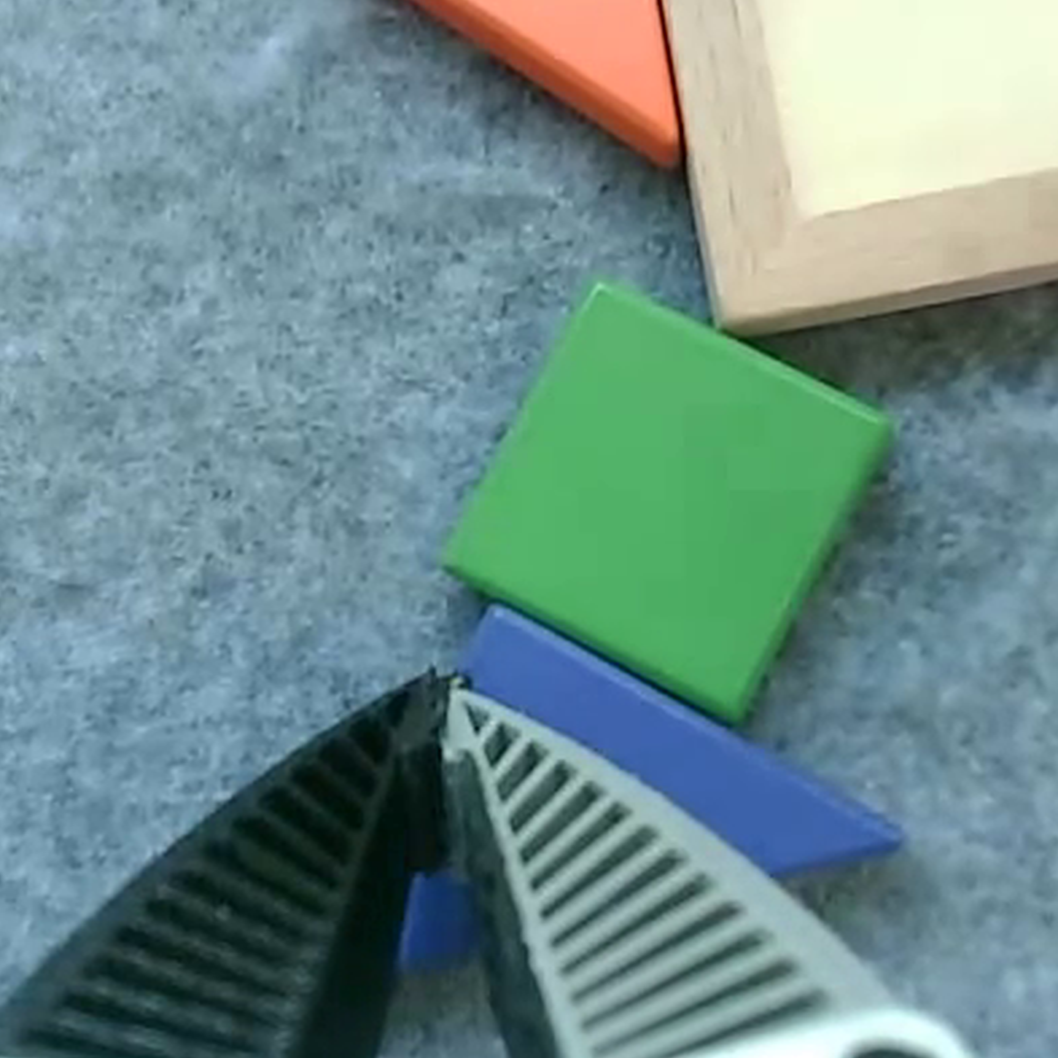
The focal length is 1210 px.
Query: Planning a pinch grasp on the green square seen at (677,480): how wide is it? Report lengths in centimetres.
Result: about 3.5 centimetres
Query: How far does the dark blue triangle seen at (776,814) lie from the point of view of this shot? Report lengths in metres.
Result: about 0.121 metres
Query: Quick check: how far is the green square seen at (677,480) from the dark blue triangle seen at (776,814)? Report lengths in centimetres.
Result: about 3.5 centimetres
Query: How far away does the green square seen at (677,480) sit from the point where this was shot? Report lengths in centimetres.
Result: about 12.5 centimetres
